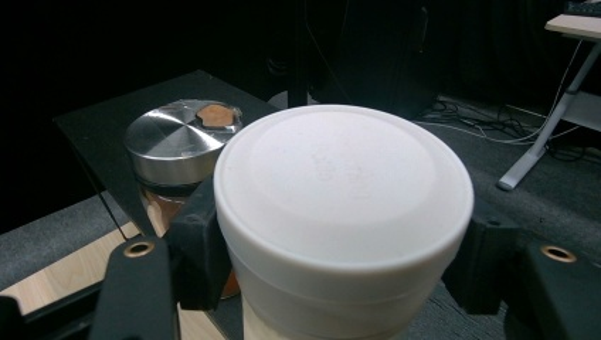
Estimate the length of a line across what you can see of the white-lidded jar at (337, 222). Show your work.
Actual size ≈ 5.4 cm
Endpoints: (218, 222), (468, 222)
Size in the image = 468 - 218 = 250 px
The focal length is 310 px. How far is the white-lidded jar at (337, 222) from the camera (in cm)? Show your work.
Depth = focal length * actual size / size in the image = 310 * 5.4 / 250 = 6.7 cm
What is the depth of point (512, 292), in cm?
7.0
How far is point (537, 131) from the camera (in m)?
1.923
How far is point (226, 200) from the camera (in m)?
0.067
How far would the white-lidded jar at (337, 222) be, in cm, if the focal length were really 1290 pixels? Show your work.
Depth = focal length * actual size / size in the image = 1290 * 5.4 / 250 = 27.9 cm
